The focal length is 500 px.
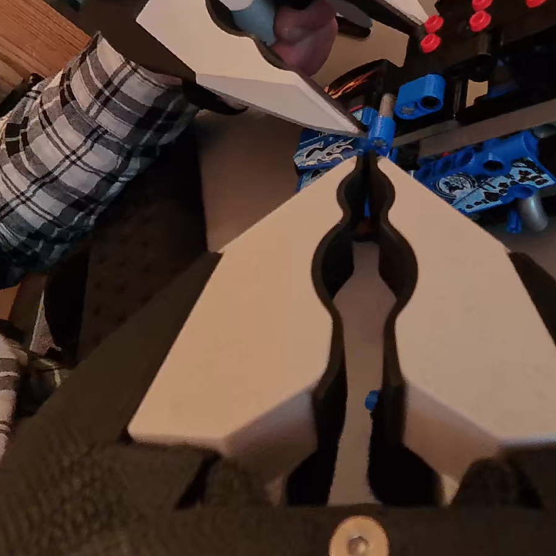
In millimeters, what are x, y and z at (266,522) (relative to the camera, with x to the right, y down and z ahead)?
(0, 24, 56)

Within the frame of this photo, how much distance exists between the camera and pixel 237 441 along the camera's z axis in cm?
6.9

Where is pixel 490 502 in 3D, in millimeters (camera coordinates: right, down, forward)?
(25, 25, 57)

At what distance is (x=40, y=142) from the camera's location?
14.69 inches

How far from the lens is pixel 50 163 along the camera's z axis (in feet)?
1.232

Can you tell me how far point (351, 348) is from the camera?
0.219 metres

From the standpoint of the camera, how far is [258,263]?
94 millimetres

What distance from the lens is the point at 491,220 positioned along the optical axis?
18.1 centimetres

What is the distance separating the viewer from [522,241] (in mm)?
180

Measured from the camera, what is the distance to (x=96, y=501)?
0.066 meters

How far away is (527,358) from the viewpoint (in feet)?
0.233

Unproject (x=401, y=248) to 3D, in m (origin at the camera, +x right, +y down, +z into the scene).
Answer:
(0.026, -0.007, 0.098)
